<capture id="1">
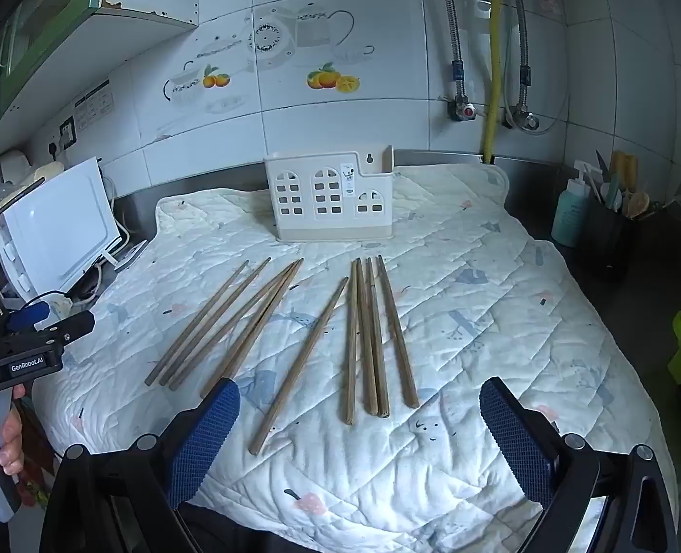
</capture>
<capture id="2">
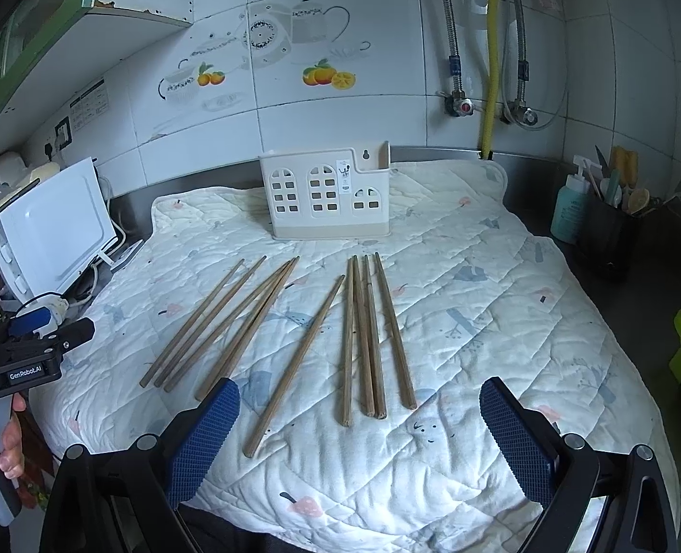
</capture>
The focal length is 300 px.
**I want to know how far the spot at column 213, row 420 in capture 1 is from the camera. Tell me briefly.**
Roughly 3.2 in from the viewpoint.

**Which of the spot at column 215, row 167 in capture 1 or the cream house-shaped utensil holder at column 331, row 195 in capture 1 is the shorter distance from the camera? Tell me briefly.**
The cream house-shaped utensil holder at column 331, row 195 in capture 1 sits closer.

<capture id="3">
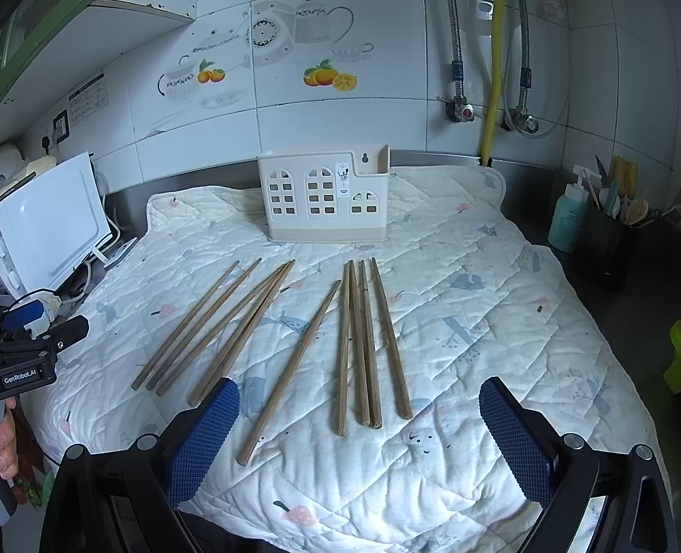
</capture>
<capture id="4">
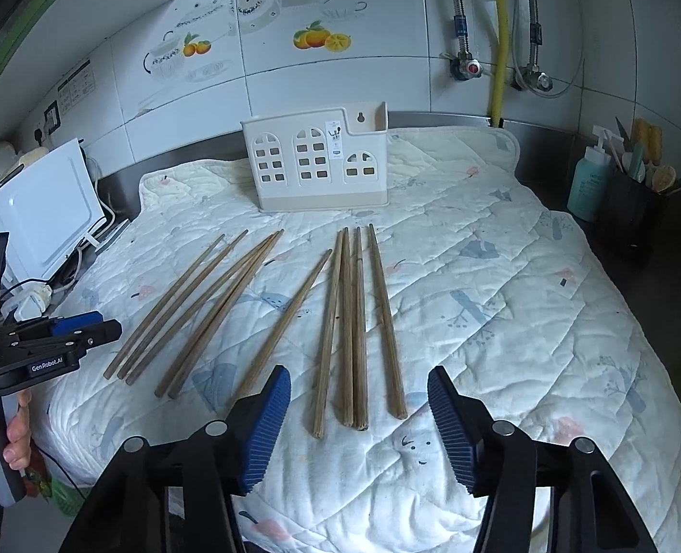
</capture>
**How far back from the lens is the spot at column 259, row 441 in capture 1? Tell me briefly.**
Its depth is about 7.7 in.

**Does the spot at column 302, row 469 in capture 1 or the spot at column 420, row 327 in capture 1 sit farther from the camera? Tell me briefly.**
The spot at column 420, row 327 in capture 1 is the farther one.

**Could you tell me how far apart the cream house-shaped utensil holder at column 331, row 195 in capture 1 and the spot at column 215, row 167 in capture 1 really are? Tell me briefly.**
Somewhere around 13.3 in.

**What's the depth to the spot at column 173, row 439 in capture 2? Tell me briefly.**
2.6 in from the camera.

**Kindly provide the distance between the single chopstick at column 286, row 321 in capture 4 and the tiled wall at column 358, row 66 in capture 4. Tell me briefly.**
Close to 17.7 in.

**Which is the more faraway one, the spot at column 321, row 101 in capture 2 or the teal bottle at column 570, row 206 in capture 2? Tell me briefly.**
That's the spot at column 321, row 101 in capture 2.

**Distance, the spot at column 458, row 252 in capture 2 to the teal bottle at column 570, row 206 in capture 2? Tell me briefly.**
They're about 9.7 in apart.

